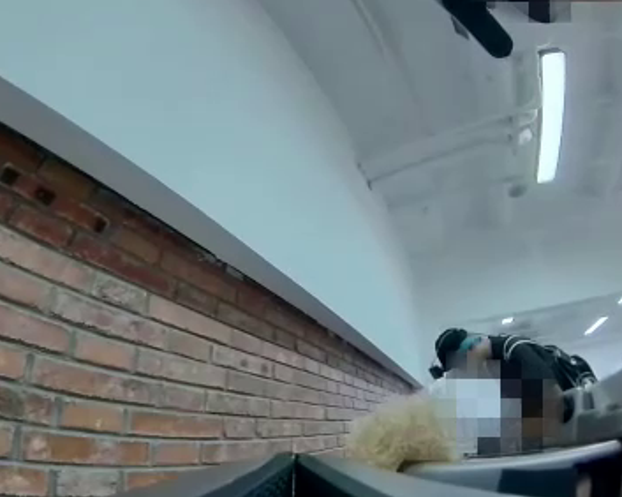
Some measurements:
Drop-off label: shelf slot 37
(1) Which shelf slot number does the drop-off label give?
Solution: The label gives shelf slot 37.
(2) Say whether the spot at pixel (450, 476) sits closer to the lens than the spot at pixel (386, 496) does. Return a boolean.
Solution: false
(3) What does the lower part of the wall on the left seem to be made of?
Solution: It seems to be made of reddish-brown bricks.
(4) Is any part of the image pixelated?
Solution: Yes, at the lower right.
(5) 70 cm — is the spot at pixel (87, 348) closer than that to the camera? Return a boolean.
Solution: true
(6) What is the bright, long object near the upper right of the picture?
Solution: It is a ceiling light that is switched on.
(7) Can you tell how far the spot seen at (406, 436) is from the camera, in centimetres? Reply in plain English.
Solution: Roughly 9.8 cm.
